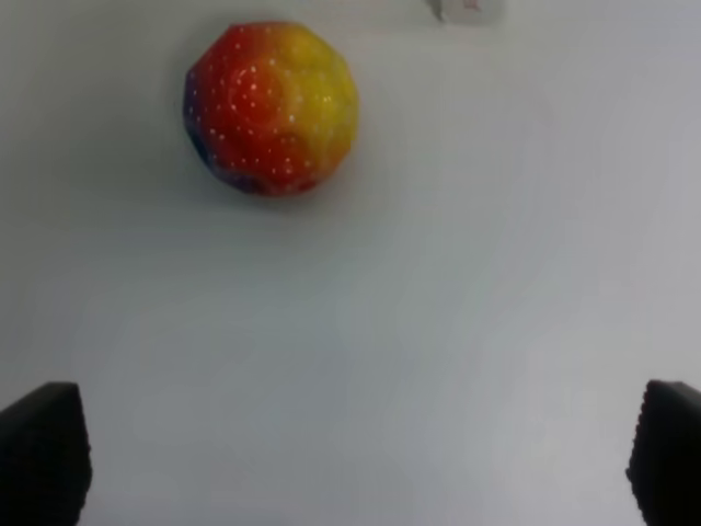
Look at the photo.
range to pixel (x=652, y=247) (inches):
11.6
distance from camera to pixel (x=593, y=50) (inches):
11.7
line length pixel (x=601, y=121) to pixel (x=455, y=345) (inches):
4.7
